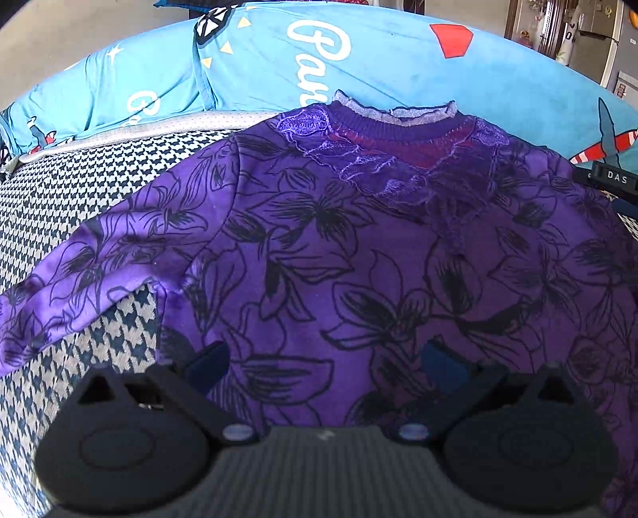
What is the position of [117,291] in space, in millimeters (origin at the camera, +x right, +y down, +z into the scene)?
(-149, 12, 175)

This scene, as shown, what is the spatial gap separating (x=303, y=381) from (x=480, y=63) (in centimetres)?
41.6

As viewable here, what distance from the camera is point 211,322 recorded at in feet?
0.59

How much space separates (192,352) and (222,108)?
13.81 inches

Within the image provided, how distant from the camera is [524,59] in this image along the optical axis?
25.3cm

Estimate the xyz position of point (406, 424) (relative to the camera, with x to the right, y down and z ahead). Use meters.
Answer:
(0.019, 0.036, 0.062)

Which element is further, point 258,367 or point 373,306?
point 373,306

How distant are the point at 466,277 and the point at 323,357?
0.12 meters

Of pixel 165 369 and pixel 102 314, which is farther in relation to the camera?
pixel 102 314

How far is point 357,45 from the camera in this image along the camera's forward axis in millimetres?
291

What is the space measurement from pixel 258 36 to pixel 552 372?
17.48 inches

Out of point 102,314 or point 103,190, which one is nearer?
point 102,314

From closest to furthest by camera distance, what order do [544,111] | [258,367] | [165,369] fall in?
[165,369], [258,367], [544,111]

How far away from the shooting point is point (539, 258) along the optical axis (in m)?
0.22

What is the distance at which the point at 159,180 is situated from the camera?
0.26m

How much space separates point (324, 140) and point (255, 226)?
14.3 cm

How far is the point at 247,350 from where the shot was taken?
0.564ft

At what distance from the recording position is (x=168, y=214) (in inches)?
9.36

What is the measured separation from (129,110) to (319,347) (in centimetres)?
49.8

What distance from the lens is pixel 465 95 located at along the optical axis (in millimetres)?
306

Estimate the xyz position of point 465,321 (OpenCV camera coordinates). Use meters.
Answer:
(0.096, 0.032, 0.185)

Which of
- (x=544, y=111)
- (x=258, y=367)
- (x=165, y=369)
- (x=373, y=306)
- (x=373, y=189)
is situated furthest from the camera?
(x=544, y=111)

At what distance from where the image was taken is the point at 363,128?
305 mm
